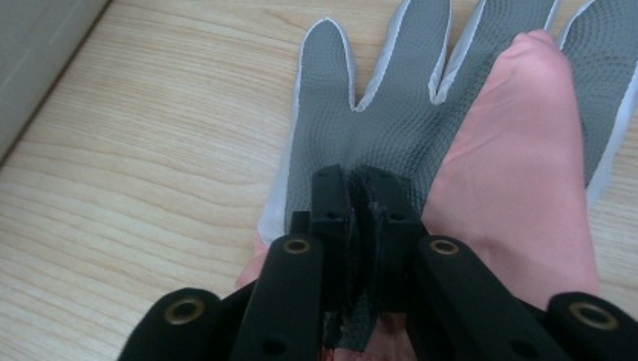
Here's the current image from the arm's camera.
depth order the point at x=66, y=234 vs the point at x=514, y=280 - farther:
point at x=66, y=234
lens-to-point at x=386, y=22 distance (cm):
16.3
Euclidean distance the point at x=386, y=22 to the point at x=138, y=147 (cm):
13.5
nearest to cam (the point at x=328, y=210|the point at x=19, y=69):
point at x=328, y=210
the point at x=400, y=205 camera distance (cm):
8.1
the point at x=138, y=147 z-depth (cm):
15.9
